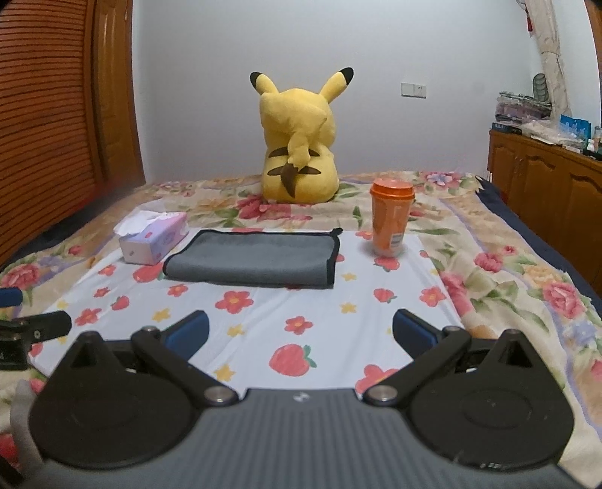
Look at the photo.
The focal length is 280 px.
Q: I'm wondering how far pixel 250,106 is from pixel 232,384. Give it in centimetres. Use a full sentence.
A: The segment joining pixel 232,384 and pixel 250,106 has a length of 176.3 cm.
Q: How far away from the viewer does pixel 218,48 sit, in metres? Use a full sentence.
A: The camera is separated from pixel 218,48 by 1.450 m.
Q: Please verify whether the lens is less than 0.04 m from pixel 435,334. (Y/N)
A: N
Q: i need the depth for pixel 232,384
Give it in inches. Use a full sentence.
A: Relative to the camera, pixel 232,384 sits at a depth of 10.6 in.
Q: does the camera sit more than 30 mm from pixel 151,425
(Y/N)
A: Y
